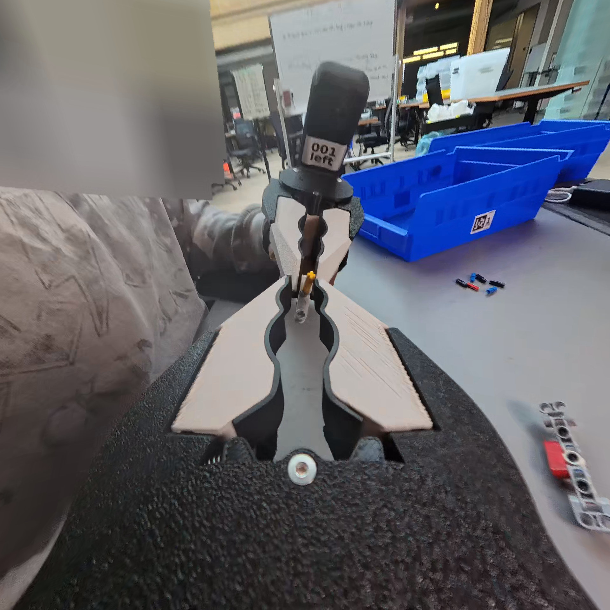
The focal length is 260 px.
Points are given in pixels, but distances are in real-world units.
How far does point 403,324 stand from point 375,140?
433.4 centimetres

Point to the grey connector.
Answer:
(301, 308)

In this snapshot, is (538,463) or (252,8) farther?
(252,8)

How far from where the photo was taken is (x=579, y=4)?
148.70 inches

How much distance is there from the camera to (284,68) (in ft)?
6.45

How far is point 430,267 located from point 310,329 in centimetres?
20.7

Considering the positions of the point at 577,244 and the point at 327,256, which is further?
the point at 577,244

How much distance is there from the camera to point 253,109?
2.10 metres

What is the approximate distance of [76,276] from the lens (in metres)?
0.18

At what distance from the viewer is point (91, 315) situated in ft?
0.61

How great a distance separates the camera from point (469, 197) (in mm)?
353

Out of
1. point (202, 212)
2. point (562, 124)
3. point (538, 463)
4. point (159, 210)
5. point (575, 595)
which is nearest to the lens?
point (575, 595)

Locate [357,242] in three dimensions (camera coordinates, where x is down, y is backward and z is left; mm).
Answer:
(-117, -477, -98)

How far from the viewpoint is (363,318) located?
0.10 meters

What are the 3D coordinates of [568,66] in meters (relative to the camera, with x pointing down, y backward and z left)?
(-3.750, -4.025, -4.140)

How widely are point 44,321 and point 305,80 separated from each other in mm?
2567

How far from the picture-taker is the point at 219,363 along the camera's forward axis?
81mm

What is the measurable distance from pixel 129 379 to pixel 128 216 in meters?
0.15

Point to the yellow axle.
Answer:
(309, 281)
